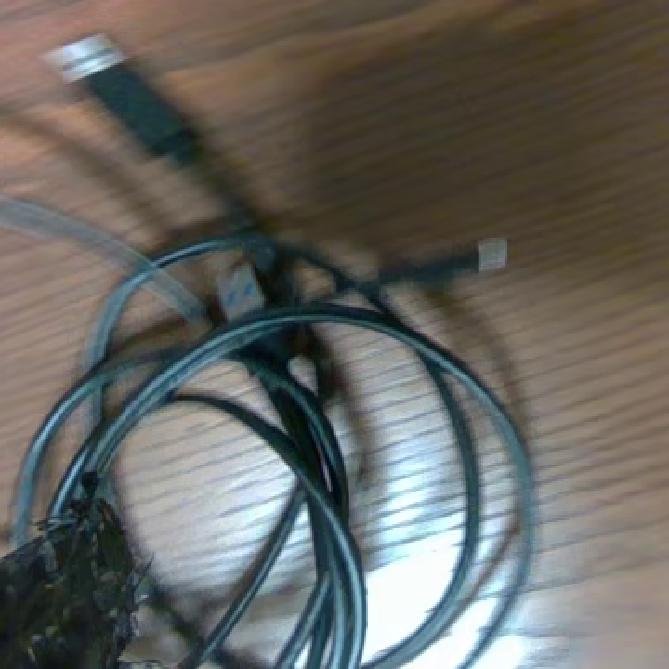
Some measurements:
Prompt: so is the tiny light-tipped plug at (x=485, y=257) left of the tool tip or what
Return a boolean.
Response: False

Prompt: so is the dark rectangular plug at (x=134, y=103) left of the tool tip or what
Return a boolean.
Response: True

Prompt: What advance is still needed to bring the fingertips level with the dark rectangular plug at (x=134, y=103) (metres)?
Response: 0.111 m.

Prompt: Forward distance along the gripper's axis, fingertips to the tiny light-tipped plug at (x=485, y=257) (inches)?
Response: 3.7 in.

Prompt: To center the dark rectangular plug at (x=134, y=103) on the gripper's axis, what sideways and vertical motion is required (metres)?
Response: Left by 0.081 m, up by 0.059 m.

